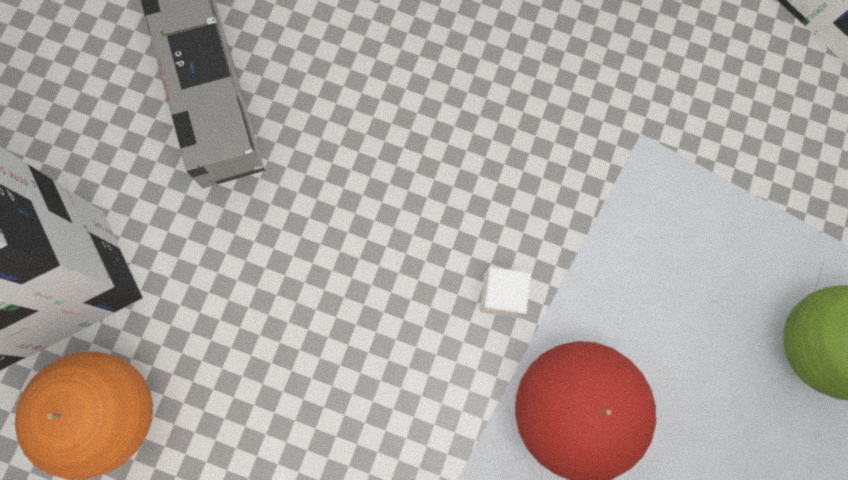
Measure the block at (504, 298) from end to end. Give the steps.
Physical size ≈ 2.8 cm
Opposite edges: (502, 315), (508, 269)
Size in the image = √((508 - 502)² + (315 - 269)²) = 46 px
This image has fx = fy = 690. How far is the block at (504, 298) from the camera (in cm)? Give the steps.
Depth = focal length × physical size / size in the image = 690 × 2.8 / 46 = 42.0 cm
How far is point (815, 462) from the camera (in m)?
0.420
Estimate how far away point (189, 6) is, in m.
0.430
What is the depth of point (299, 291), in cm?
43.1
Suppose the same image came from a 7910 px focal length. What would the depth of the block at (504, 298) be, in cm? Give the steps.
Depth = focal length × physical size / size in the image = 7910 × 2.8 / 46 = 481.5 cm
